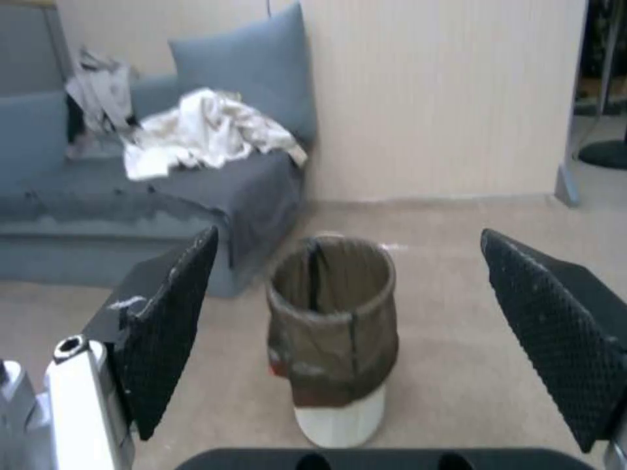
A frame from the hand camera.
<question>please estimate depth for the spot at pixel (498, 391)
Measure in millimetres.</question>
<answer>about 681 millimetres</answer>
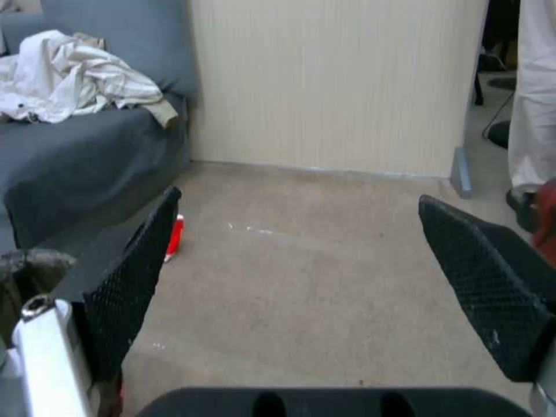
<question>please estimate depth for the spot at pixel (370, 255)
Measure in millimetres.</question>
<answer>about 823 millimetres</answer>
